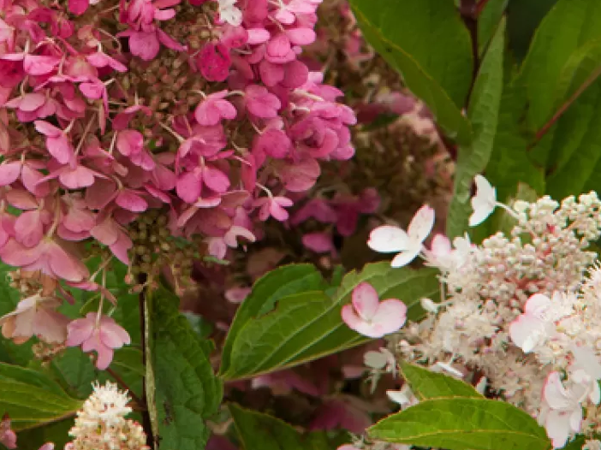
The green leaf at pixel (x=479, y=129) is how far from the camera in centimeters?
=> Maybe 92.7 centimetres.
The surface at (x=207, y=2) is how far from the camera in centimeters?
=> Maybe 82.3 centimetres.
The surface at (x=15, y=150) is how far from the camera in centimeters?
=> Maybe 82.1 centimetres.
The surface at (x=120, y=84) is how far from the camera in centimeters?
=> Maybe 82.3 centimetres.
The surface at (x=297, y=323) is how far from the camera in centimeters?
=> Maybe 87.1 centimetres.
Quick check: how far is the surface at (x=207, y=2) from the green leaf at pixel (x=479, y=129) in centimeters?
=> Around 15.0 centimetres.
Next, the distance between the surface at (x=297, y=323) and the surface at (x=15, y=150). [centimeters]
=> That's roughly 11.9 centimetres.
